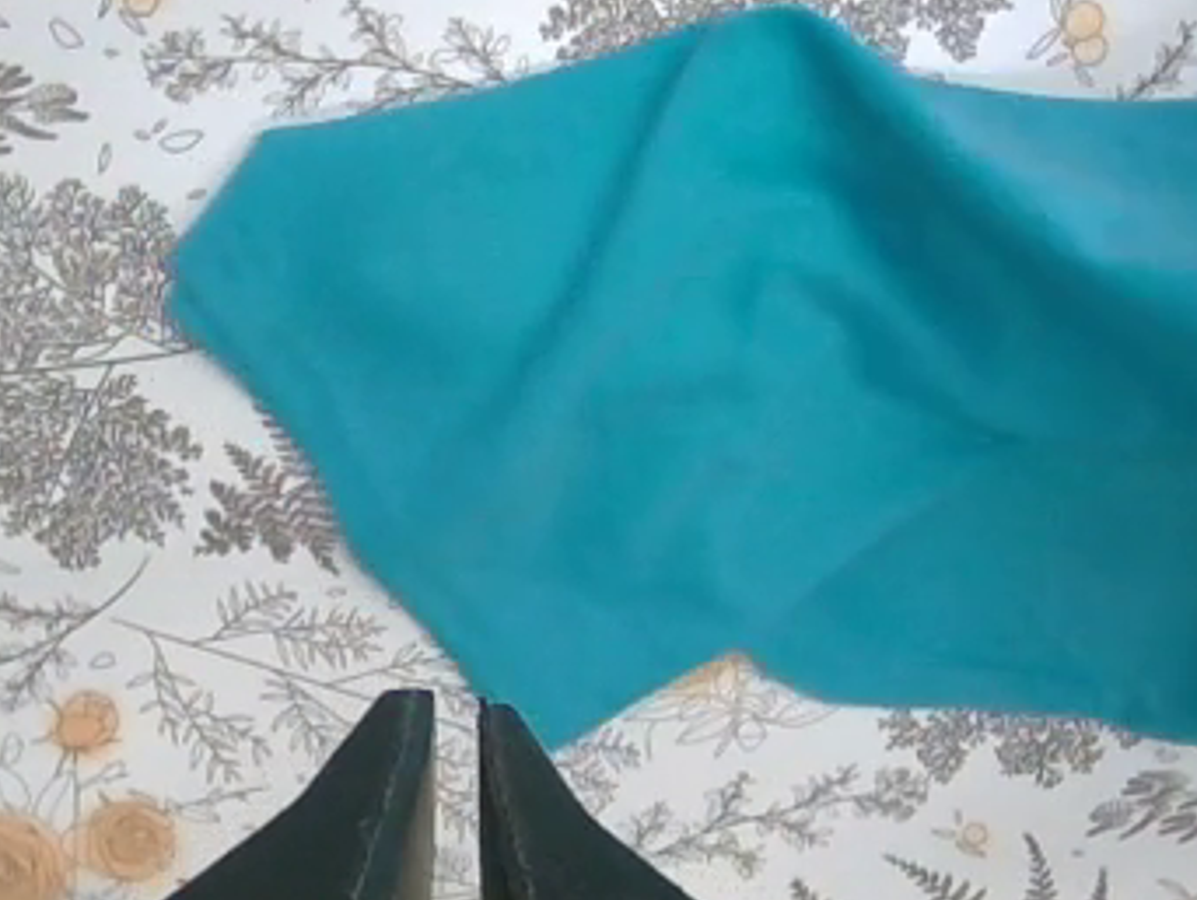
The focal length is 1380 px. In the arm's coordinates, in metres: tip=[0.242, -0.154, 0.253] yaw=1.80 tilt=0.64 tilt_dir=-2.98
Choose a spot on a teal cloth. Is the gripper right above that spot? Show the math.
Teal cloth: pixel (1167, 418)
Where the gripper would land: (415, 424)
Offset right in the image ≈ 0.195 m
Offset up in the image ≈ 0.005 m
Image right, in the arm's axes = (cos(yaw), sin(yaw)) = (cos(1.80), sin(1.80)) = (-0.227, 0.974)
Image up, in the arm's axes = (-sin(yaw), cos(yaw)) = (-0.974, -0.227)
Move = offset right × image right + offset up × image up = 0.195 × (-0.227, 0.974) + 0.005 × (-0.974, -0.227) = (-0.049, 0.189) m
New position = tip + move = (0.242, -0.154) + (-0.049, 0.189) = (0.193, 0.035) m
Length of the move = √((-0.049)² + 0.189²) = 0.195 m
Lined up (within 0.02 m)? 0.195 ≥ 0.02, so no
